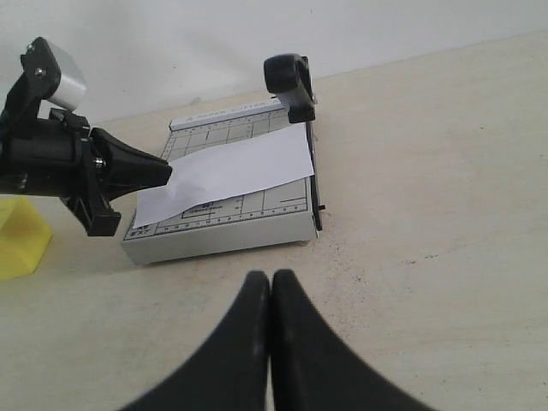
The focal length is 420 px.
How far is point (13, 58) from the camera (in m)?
0.674
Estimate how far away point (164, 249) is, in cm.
39.0
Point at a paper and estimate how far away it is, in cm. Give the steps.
Position in the image: (269, 160)
Edges: (137, 198), (307, 147)
Apparent size = sqrt((307 - 137)^2 + (198 - 147)^2) = 177 px
Physical size ≈ 18.3 cm
Depth = focal length * physical size / apparent size = 420 * 18.3 / 177 = 43.4 cm
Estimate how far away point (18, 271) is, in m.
0.444
